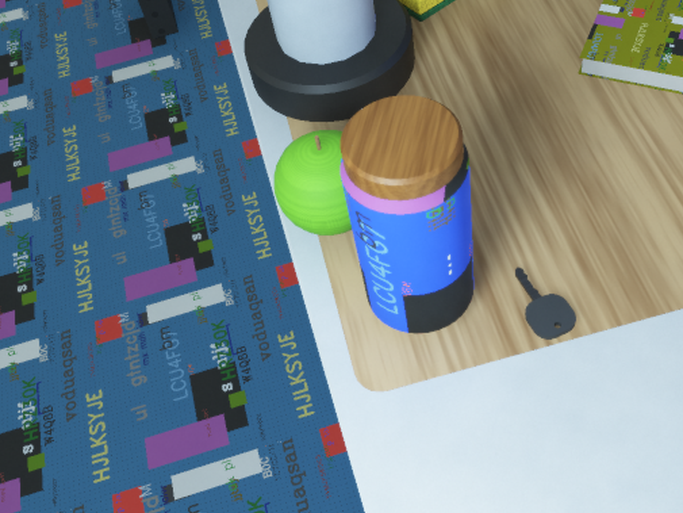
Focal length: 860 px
camera depth of the jar at pixel (410, 210)	406 mm.
farther object (point (507, 303) | point (264, 179))	Point (264, 179).
distance from the jar at pixel (410, 210) to point (264, 183)	1460 mm.
Euclidean point (264, 179)–point (507, 303)	1388 mm.
farther item, point (645, 60) vs point (160, 229)	Point (160, 229).
range to point (264, 183)	1846 mm.
